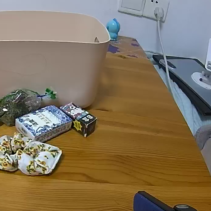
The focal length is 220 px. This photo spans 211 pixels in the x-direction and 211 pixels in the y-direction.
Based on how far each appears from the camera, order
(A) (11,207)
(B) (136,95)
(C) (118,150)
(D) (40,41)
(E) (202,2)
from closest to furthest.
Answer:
(A) (11,207)
(D) (40,41)
(C) (118,150)
(B) (136,95)
(E) (202,2)

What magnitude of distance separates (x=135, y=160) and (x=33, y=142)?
5.41 inches

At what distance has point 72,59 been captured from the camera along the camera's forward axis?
300 mm

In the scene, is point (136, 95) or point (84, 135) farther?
point (136, 95)

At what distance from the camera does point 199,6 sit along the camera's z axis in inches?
29.73

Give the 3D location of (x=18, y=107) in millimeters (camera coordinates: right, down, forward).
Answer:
(-118, 1, 297)

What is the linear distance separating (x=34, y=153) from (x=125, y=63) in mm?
386

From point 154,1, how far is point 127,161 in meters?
0.642

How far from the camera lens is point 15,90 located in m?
0.297

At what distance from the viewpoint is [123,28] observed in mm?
790

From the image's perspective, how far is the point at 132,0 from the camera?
2.397ft

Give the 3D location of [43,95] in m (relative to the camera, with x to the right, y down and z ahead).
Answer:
(-0.085, -0.014, 0.309)

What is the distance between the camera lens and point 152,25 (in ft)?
2.598

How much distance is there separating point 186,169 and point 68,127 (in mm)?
181

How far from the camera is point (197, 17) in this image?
2.564 feet

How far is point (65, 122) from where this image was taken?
1.004ft

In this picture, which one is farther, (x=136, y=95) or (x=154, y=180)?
(x=136, y=95)
